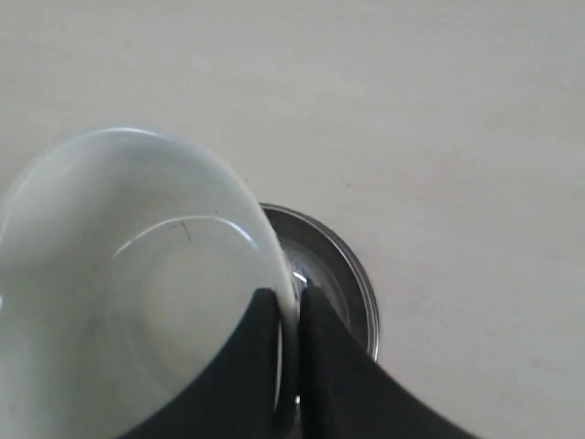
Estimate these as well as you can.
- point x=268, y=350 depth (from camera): 8.5 cm.
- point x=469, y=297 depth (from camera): 28.1 cm.
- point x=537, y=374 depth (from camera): 26.2 cm.
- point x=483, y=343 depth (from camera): 27.3 cm.
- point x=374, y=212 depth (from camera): 31.0 cm.
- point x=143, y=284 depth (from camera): 15.8 cm.
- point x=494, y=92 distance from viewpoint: 30.7 cm.
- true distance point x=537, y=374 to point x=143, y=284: 23.1 cm.
